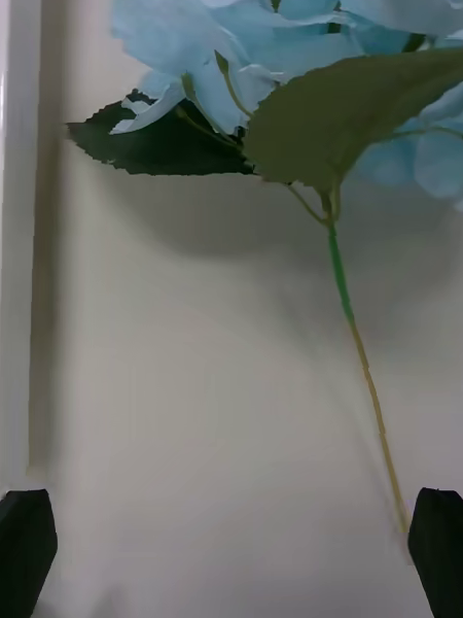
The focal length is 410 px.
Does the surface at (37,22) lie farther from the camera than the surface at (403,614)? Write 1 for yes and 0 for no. 0
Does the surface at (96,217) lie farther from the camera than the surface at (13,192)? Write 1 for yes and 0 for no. 1
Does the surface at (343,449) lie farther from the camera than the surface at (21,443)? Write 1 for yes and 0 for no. 1
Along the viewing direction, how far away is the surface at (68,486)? 20.9 cm
